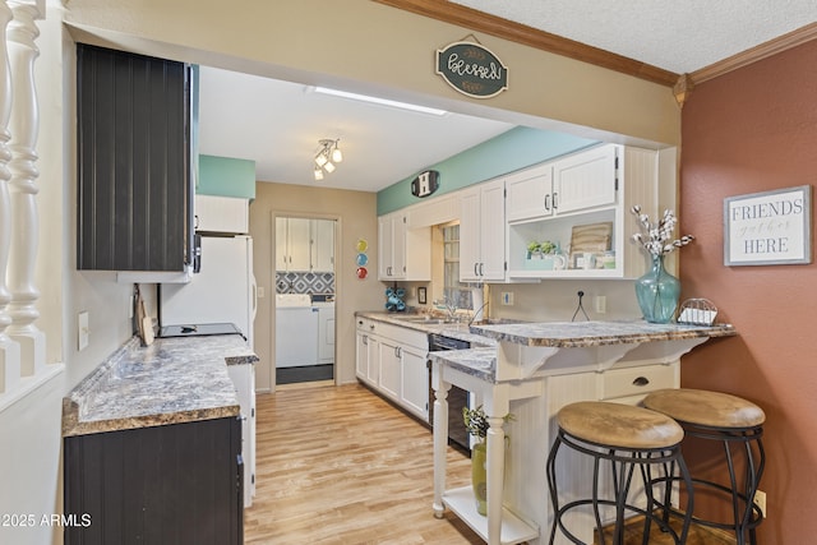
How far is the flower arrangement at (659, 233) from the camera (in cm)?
225.4
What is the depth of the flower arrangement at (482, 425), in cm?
229.9
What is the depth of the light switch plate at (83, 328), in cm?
145.2
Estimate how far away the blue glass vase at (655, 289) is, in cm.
225.4
